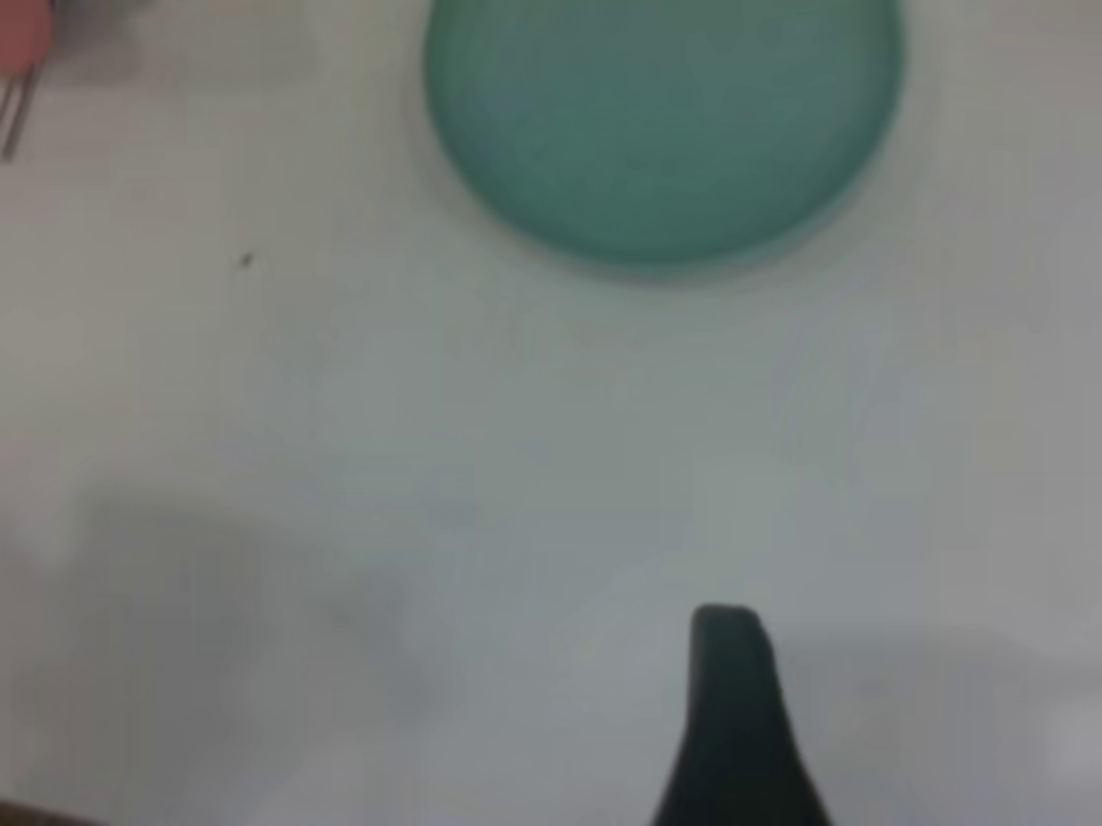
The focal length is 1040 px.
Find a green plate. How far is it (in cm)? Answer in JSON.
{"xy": [632, 129], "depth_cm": 45.1}
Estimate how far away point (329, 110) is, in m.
0.479
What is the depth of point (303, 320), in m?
0.454
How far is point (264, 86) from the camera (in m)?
0.487
